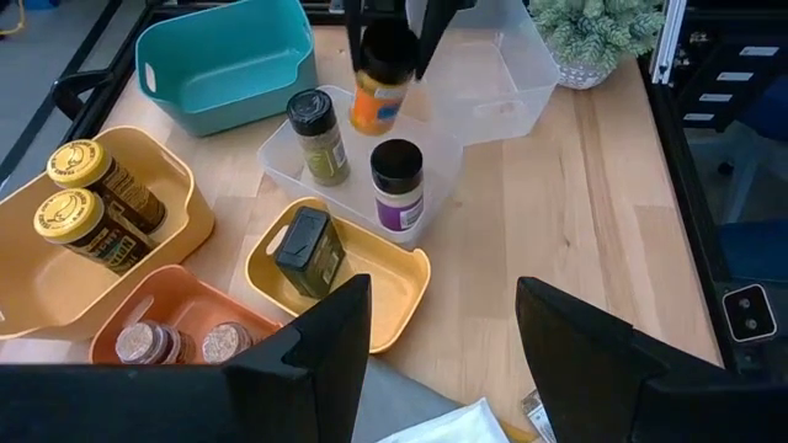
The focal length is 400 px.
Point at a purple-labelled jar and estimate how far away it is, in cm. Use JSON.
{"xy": [395, 160], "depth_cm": 33.6}
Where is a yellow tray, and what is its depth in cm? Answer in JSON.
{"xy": [398, 268], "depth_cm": 40.0}
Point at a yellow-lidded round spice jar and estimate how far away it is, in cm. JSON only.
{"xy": [83, 166], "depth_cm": 35.3}
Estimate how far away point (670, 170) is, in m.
0.457
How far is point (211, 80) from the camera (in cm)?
55.7
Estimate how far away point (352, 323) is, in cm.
7.9
